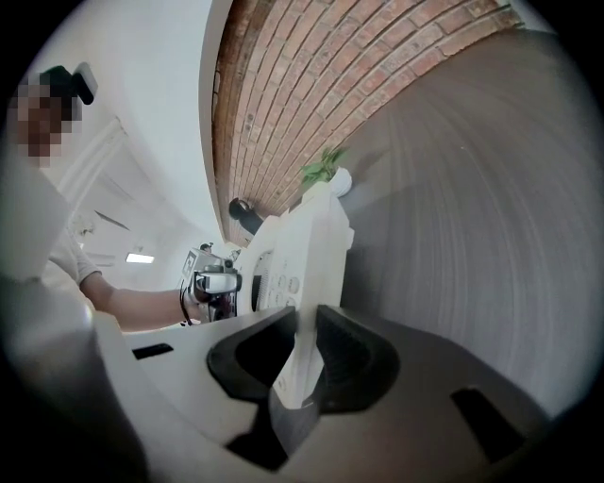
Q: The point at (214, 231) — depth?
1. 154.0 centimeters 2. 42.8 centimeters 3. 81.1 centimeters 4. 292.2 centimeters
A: 4.
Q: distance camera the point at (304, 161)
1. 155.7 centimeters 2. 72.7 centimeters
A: 2.
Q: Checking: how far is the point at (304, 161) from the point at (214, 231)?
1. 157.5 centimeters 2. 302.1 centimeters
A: 2.
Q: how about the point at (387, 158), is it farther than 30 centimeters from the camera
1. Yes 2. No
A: 2.
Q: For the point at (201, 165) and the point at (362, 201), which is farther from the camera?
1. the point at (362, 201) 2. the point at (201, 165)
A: 2.
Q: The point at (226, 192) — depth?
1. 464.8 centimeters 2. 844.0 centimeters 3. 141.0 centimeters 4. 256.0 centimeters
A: 3.
